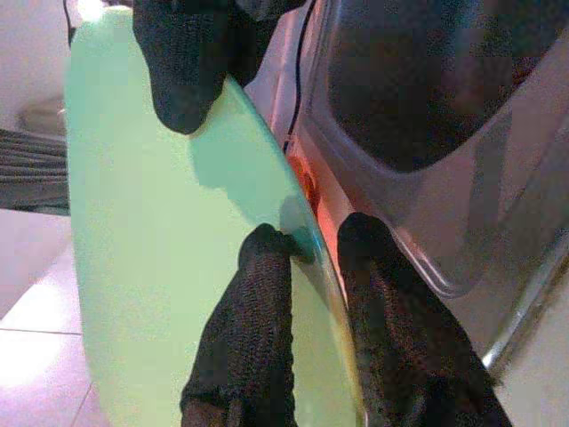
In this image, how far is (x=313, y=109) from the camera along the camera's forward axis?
436mm

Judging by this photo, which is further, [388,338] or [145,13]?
[145,13]

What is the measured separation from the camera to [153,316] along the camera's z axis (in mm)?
189

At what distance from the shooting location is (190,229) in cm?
15.3

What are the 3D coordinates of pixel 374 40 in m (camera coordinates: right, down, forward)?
(0.101, -0.202, 0.407)

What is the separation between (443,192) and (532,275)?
0.059 m

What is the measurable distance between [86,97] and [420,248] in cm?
18.6

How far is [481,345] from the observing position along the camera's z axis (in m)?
0.125

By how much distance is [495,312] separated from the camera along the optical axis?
12.1 cm

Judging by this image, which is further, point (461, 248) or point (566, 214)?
point (461, 248)

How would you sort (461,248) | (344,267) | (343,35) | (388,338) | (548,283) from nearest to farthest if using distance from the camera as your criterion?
1. (388,338)
2. (344,267)
3. (548,283)
4. (461,248)
5. (343,35)

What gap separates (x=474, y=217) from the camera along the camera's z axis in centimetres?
13.8

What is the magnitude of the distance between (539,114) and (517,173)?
20mm

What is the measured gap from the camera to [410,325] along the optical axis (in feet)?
0.211

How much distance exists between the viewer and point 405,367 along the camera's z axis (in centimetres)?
6.0

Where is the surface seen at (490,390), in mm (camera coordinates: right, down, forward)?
(33, 28, 57)

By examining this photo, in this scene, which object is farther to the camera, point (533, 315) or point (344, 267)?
point (533, 315)

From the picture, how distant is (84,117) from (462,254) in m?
0.200

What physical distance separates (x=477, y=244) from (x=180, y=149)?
0.122 m

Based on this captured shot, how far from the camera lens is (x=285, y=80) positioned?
1.673 ft

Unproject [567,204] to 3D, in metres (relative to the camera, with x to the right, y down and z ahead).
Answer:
(0.081, -0.004, 0.102)

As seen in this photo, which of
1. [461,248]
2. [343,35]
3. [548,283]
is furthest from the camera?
[343,35]

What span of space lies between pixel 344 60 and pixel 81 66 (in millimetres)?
306
